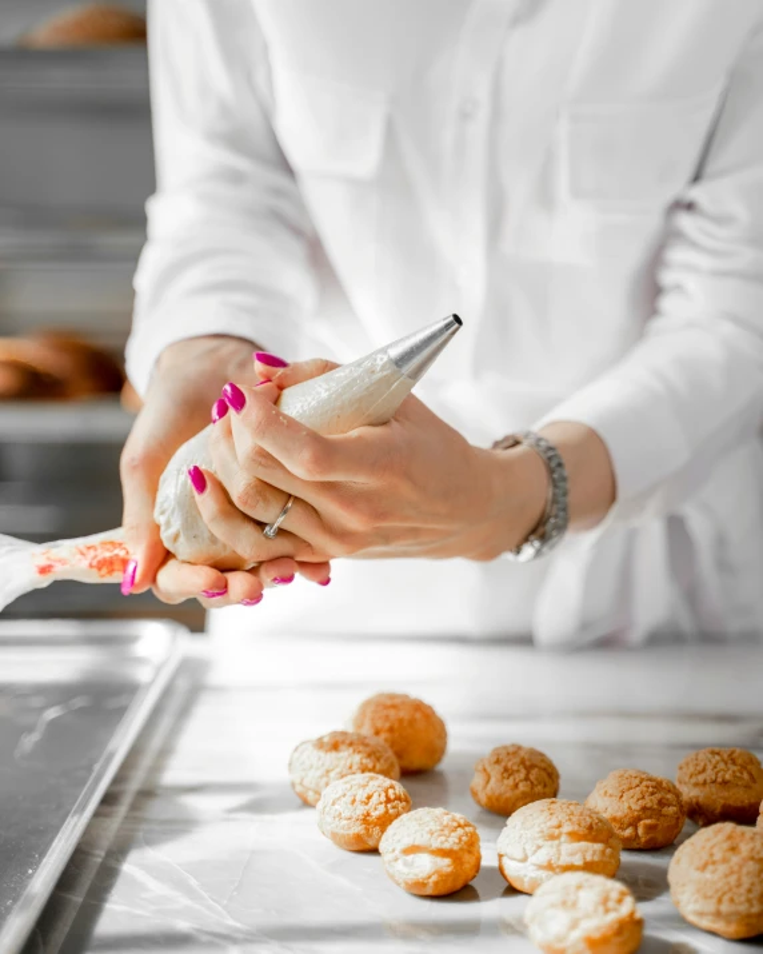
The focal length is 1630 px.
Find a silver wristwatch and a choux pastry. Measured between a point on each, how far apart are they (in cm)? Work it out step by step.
Silver wristwatch: at (552, 503), depth ≈ 83.0 cm
Choux pastry: at (555, 843), depth ≈ 69.2 cm
Offset in the image plane ≈ 14.3 cm
Depth offset = 83.0 − 69.2 = 13.8 cm
Distance = √(offset in the image plane² + depth offset²) = √(14.3² + 13.8²) = 19.9 cm
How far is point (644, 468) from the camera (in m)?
0.87
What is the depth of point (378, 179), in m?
0.93
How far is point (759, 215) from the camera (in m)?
0.89
